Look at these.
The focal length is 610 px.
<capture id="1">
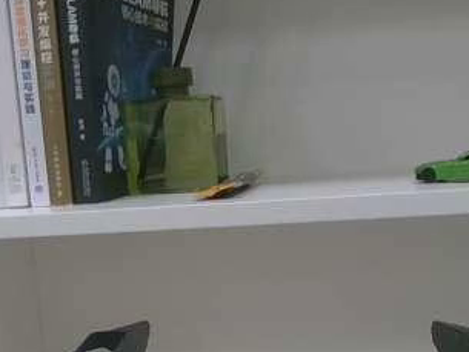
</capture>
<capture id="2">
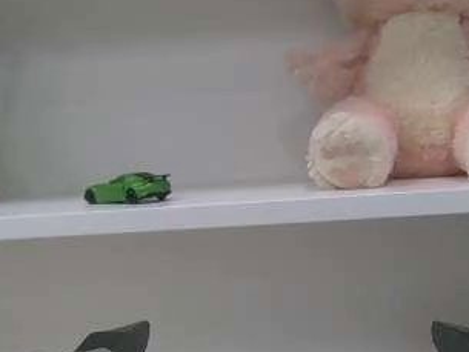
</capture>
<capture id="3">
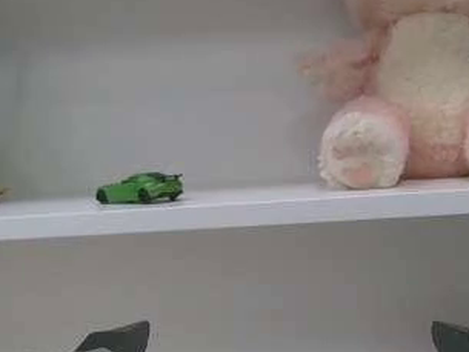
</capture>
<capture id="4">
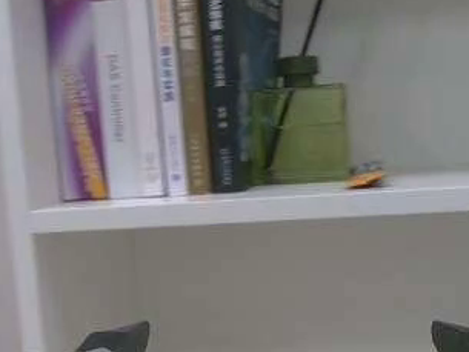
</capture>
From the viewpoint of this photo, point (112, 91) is 0.525m away.
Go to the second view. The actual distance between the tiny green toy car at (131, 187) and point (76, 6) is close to 0.304m.
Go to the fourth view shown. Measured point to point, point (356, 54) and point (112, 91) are 0.284m apart.
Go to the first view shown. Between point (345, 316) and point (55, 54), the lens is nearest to point (55, 54).
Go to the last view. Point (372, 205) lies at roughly 0.440m from the camera.
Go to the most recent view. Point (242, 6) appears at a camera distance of 0.544m.
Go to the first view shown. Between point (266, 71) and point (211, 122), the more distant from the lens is point (266, 71).
